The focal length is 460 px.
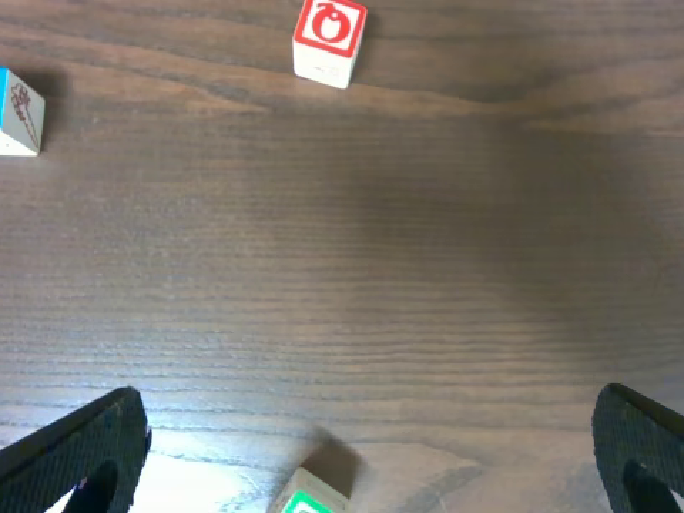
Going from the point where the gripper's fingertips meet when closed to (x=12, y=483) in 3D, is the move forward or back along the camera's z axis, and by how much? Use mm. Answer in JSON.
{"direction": "back", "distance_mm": 29}

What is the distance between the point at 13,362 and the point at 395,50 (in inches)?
9.65

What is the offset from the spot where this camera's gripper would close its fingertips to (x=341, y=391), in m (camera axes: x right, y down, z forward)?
(-0.004, 0.031, 0.131)

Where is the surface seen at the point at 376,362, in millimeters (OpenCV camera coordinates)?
(18, 53, 229)

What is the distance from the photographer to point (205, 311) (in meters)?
0.227

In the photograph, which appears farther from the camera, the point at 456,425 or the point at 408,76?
the point at 408,76

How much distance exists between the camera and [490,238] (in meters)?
0.242

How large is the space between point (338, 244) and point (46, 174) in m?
0.146

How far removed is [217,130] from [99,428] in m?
0.184

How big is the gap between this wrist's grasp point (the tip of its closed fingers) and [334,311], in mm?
137

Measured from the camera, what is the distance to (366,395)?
0.227 m

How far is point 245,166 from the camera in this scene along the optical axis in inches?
9.37

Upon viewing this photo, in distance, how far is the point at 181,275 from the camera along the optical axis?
22.8 cm

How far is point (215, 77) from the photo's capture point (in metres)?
0.243

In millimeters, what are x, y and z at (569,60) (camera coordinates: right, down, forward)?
(132, -114, 260)

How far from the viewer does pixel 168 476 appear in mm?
216

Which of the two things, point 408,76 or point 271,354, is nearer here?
point 271,354

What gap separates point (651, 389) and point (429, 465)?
0.415 ft

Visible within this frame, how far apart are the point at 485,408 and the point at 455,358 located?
0.029 metres

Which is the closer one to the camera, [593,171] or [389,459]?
[389,459]

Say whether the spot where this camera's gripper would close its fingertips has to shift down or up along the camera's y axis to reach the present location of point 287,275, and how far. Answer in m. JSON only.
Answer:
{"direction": "up", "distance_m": 0.025}

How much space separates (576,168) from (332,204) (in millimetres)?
138

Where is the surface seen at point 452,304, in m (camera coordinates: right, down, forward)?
(0.057, 0.025, 0.236)

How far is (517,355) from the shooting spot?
0.769ft

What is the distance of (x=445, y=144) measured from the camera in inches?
9.74
